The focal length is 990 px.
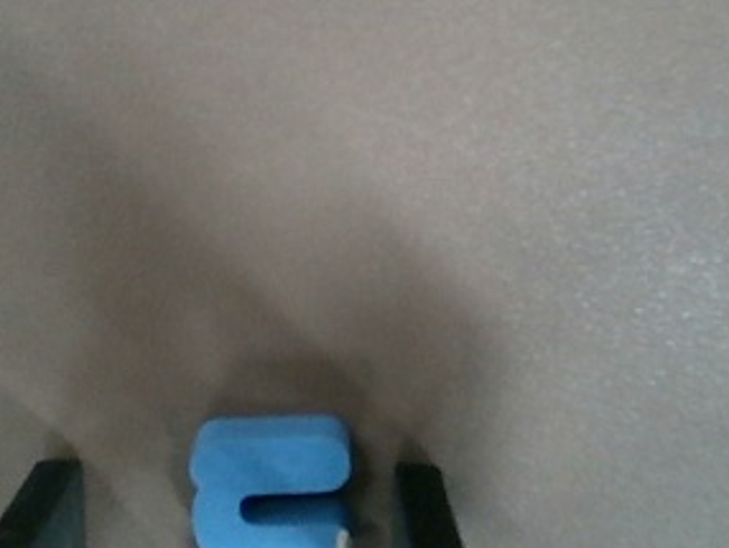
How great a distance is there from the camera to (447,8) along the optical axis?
5.42 inches

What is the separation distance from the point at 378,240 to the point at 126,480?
5.5 cm

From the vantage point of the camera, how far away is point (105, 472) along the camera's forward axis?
156 mm

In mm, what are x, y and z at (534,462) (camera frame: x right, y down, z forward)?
(26, 29, 159)

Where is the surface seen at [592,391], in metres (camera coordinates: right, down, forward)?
(0.034, 0.017, 0.155)

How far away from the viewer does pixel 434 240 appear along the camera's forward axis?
0.147 metres

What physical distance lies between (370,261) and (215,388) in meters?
0.031

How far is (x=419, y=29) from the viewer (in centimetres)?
13.8

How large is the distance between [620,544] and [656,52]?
77 millimetres

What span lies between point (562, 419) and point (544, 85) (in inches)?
2.03

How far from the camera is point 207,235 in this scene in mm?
146

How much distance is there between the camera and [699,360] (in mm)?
155

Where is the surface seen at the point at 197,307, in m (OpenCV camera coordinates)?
(-0.025, 0.005, 0.149)

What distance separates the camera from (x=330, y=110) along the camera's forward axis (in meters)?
0.141

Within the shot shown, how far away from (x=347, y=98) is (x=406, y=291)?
0.100ft

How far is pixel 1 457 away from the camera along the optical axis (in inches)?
6.08

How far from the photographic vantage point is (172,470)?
0.156m

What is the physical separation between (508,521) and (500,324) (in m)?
0.033
